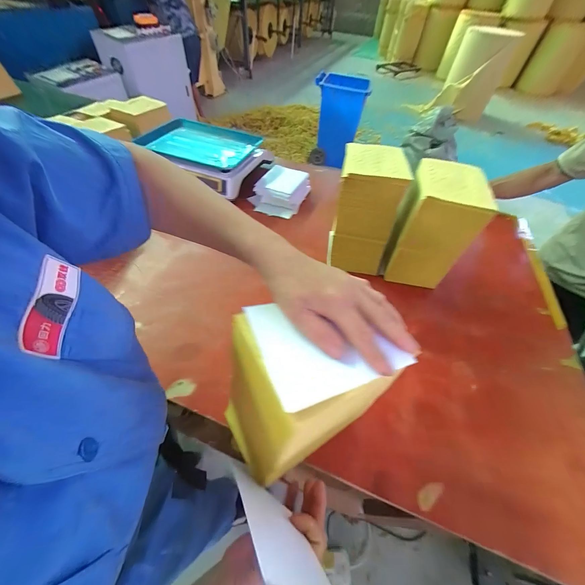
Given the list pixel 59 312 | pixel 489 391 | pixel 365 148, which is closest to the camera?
pixel 59 312

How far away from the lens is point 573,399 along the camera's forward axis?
451mm

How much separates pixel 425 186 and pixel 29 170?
51.4 cm

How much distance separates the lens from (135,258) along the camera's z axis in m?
0.605

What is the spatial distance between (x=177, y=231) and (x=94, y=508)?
0.889ft

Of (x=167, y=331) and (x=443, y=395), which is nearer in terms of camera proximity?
(x=443, y=395)

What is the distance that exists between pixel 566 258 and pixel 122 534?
1.348 metres

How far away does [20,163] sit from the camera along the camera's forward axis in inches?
7.03

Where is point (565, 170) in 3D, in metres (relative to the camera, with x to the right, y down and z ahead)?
(0.825, -0.369, 0.773)

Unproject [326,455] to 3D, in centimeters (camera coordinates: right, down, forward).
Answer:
(5.0, 23.8, 37.4)

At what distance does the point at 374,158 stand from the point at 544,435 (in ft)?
1.940

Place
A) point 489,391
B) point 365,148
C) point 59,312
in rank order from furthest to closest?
point 365,148 → point 489,391 → point 59,312

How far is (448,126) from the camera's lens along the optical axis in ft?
6.844

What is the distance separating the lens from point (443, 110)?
2149mm

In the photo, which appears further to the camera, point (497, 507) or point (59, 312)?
point (497, 507)

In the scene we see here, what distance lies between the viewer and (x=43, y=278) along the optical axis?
0.623ft

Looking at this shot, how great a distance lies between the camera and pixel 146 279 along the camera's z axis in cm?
56.5

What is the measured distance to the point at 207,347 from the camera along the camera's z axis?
0.480 m

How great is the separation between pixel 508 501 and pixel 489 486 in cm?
2.4

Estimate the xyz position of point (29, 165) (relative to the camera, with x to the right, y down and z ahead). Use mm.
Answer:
(-188, -91, 183)

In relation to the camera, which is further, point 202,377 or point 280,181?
point 280,181

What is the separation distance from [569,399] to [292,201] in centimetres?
72.0

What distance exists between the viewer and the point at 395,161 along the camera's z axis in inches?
22.35
